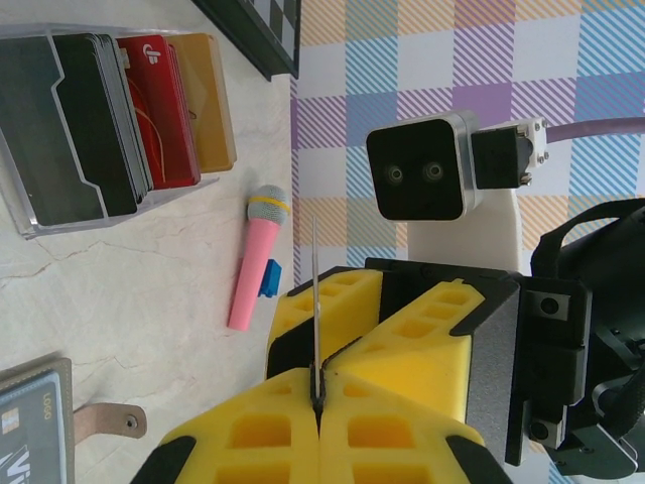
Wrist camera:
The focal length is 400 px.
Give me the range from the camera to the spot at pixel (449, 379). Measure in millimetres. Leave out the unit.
99

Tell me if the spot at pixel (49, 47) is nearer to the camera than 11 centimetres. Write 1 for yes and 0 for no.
0

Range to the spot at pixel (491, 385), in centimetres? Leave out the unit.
11.3

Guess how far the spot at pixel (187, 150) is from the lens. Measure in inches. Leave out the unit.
9.9

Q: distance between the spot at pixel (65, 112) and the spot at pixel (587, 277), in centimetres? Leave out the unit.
27.1

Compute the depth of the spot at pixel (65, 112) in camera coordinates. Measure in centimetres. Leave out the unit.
20.0

